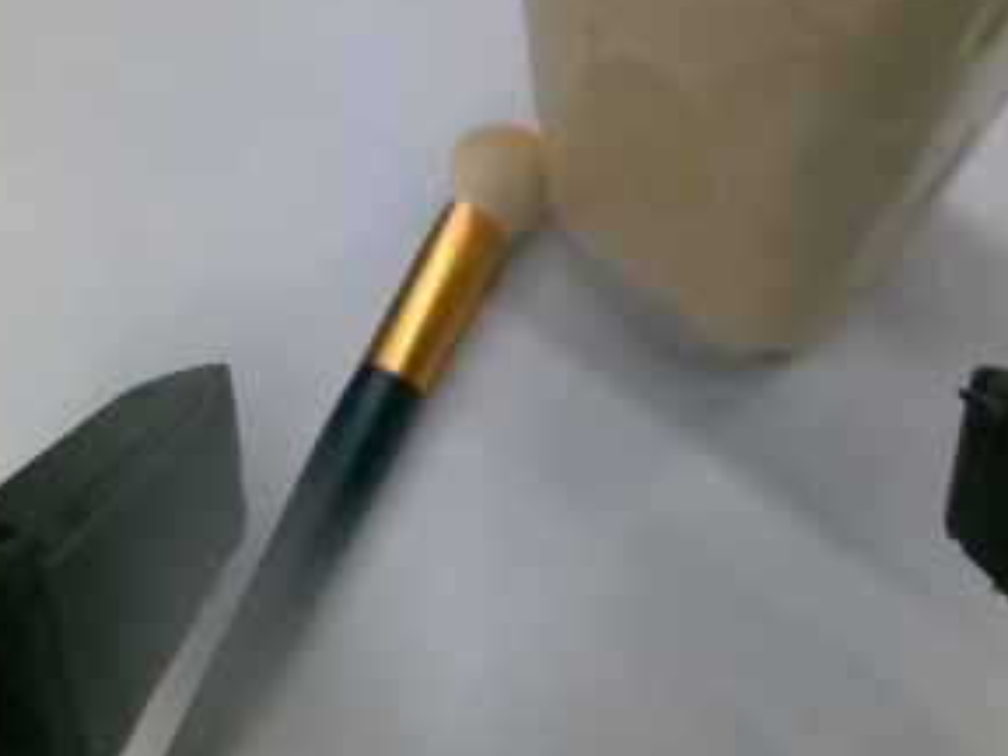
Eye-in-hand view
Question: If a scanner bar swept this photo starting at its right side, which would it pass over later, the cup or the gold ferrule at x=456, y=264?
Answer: the gold ferrule

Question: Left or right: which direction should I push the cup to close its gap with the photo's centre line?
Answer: left

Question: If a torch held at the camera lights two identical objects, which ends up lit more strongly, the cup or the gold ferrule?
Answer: the cup

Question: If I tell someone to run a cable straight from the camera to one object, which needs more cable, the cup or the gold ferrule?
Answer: the gold ferrule

